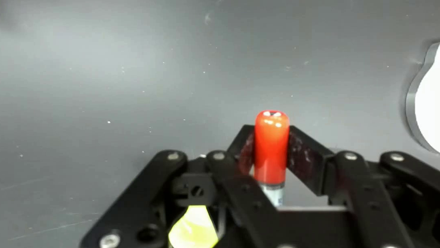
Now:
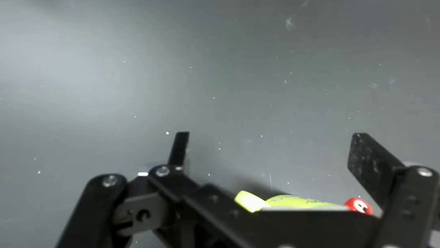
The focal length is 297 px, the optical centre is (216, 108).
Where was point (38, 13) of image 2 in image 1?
[0, 37]
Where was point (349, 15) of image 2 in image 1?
[267, 2]
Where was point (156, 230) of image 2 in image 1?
on the gripper
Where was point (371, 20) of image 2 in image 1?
[289, 4]
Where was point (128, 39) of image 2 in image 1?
[70, 49]
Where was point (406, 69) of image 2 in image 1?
[323, 48]
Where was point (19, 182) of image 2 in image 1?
[7, 164]
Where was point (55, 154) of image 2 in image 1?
[28, 143]
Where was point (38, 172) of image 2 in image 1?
[18, 156]
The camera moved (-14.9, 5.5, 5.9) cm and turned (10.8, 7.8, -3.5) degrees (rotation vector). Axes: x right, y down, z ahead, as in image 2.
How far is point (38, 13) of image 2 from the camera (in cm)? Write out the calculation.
In image 1: (0, 37)
Lens distortion: small
With the camera's turn undone = (0, 37) rotated by (-10.8, -7.8, 3.5) degrees = (-56, 74)
Shift in x = -56 − 38 = -94 px
Pixels from centre = -56 − 216 = -272 px
Depth = (focal length × move right − pixels from centre × move ahead) ÷ shift = (297 × (-14.9) − (-272) × 5.9) ÷ (-94) = (-4425.3 − (-1604.8)) ÷ (-94) = -2820.5 ÷ (-94) = 30.0 cm
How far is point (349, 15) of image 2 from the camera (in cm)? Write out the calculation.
In image 1: (267, 2)
Lens distortion: small
With the camera's turn undone = (267, 2) rotated by (-10.8, -7.8, 3.5) degrees = (229, 65)
Shift in x = 229 − 349 = -120 px
Pixels from centre = 229 − 216 = 13 px
Depth = (focal length × move right − pixels from centre × move ahead) ÷ shift = (297 × (-14.9) − 13 × 5.9) ÷ (-120) = (-4425.3 − 76.7) ÷ (-120) = -4502 ÷ (-120) = 37.5 cm
